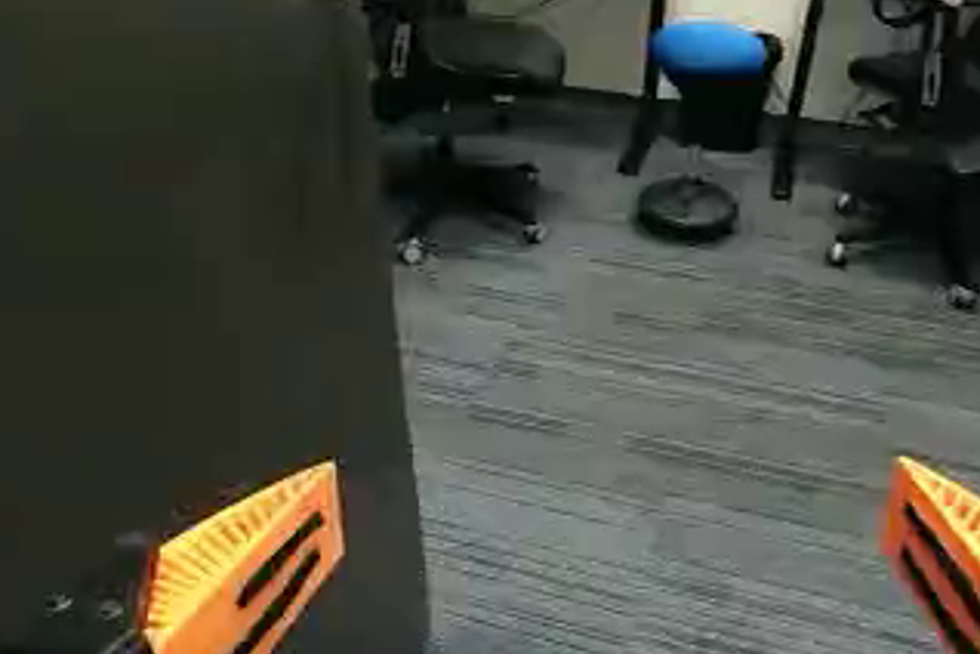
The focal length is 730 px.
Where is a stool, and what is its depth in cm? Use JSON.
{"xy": [722, 66], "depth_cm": 195.9}
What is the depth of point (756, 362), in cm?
179.2
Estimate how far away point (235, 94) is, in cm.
41.9
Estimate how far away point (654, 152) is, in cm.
287.7
